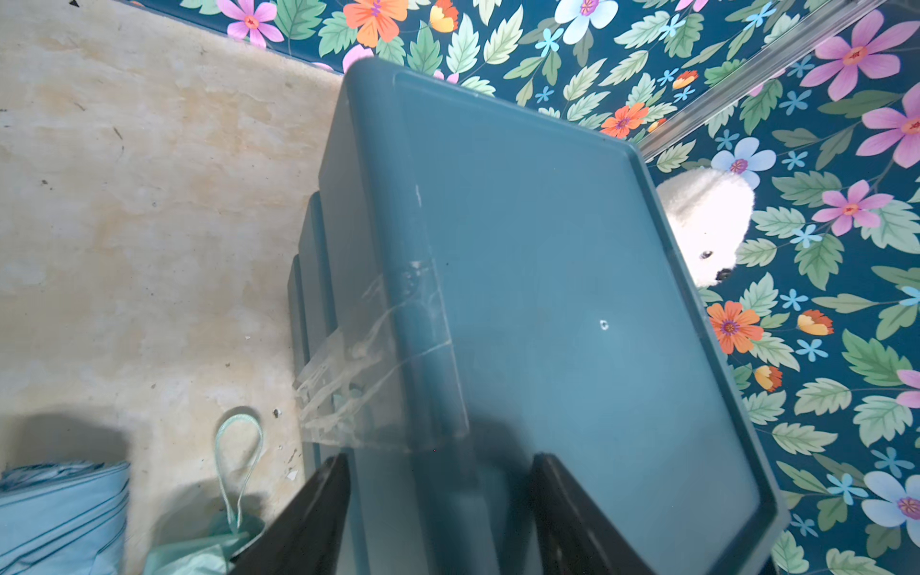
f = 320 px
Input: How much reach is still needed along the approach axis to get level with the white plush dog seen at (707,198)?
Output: 290 millimetres
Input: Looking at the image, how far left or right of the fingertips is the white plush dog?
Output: right by 286 millimetres
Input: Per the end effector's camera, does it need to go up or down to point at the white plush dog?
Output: up
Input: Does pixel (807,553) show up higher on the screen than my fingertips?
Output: no
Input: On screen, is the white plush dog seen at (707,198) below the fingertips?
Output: no
